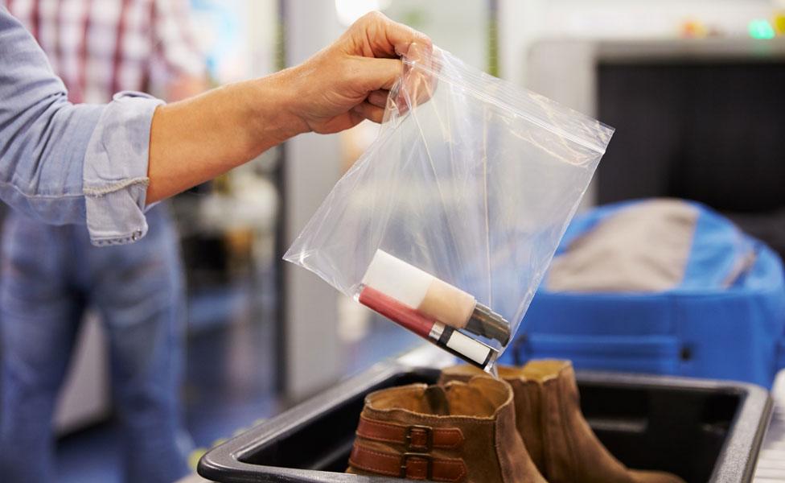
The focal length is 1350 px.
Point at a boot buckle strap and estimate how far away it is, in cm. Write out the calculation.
Position in the image: (410, 435)
Edge pixels: (357, 428), (462, 441)
Apparent span = sqrt((462 - 357)**2 + (441 - 428)**2) = 106 px
Actual span ~ 7.3 cm
Distance from the camera = focal length * actual span / apparent span = 1350 * 7.3 / 106 = 93.0 cm
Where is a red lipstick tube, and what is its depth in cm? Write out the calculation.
Position in the image: (428, 328)
Edge pixels: (360, 292), (491, 360)
Apparent span = sqrt((491 - 360)**2 + (360 - 292)**2) = 148 px
Actual span ~ 9.9 cm
Distance from the camera = focal length * actual span / apparent span = 1350 * 9.9 / 148 = 90.3 cm
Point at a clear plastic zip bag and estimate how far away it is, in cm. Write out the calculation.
Position in the image: (455, 204)
Edge pixels: (378, 311), (535, 93)
Apparent span = sqrt((535 - 378)**2 + (311 - 93)**2) = 269 px
Actual span ~ 19.4 cm
Distance from the camera = focal length * actual span / apparent span = 1350 * 19.4 / 269 = 97.4 cm
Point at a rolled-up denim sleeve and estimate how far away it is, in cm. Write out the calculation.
Position in the image: (118, 169)
Edge pixels: (108, 243), (128, 93)
Apparent span = sqrt((128 - 108)**2 + (243 - 93)**2) = 151 px
Actual span ~ 11.3 cm
Distance from the camera = focal length * actual span / apparent span = 1350 * 11.3 / 151 = 101.0 cm
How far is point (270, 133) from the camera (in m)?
1.041
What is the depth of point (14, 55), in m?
1.025
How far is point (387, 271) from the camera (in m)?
0.914
